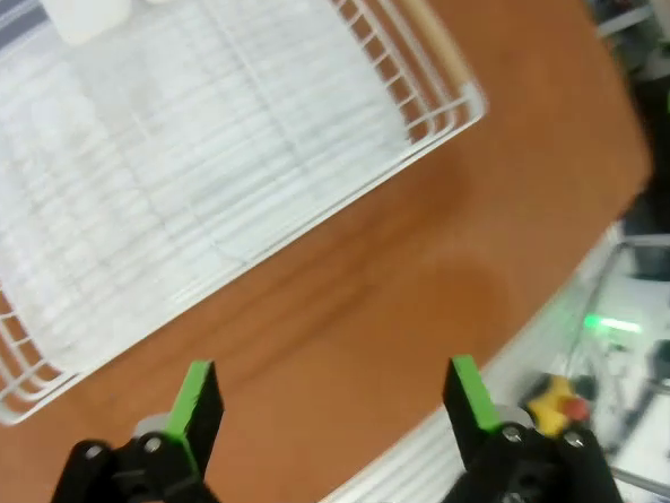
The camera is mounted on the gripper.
[request] which is deeper the table at <417, 271> or the rack at <192, 168>
[reply] the table
[request] Pixel <111, 41> to the rack at <192, 168>, how far?
[reply] approximately 16.3 centimetres
[request] Checking: how far is pixel <272, 38> from my camera right now?
[reply] approximately 38.5 centimetres
[request] How far is pixel <443, 198> from me, looking through this camera?
[reply] approximately 46.0 centimetres
[request] Length of the straight line joining the table at <417, 271> and pixel <272, 38>?
[reply] approximately 29.5 centimetres
